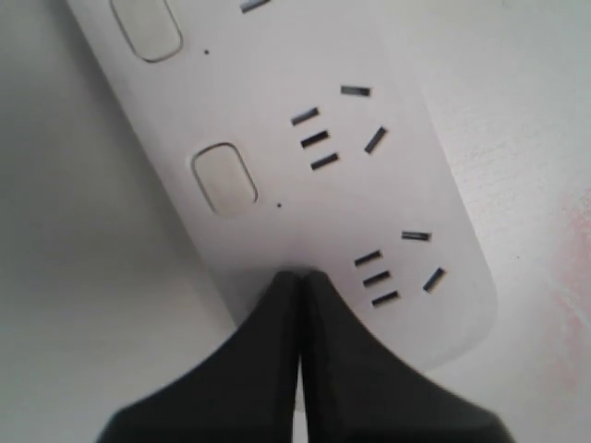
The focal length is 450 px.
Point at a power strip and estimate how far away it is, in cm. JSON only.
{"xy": [292, 147], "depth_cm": 11.4}
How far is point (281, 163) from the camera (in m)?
0.115
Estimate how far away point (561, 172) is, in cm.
13.5
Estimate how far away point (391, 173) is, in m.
0.118
